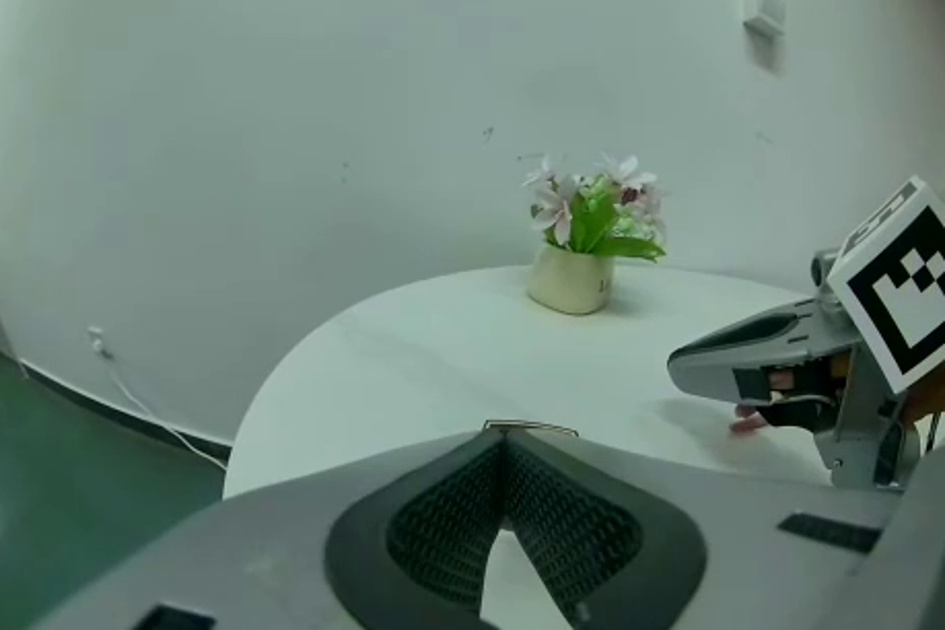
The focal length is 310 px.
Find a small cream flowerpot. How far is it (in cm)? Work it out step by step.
Location: (565, 281)
Endpoints: (532, 274), (611, 290)
Size in the image = √((611 − 532)² + (290 − 274)²) = 81 px
True size ≈ 10.3 cm
Depth = focal length × true size ÷ size in the image = 310 × 10.3 ÷ 81 = 39.4 cm
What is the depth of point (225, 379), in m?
0.634
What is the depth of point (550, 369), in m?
0.278
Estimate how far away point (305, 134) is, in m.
0.456
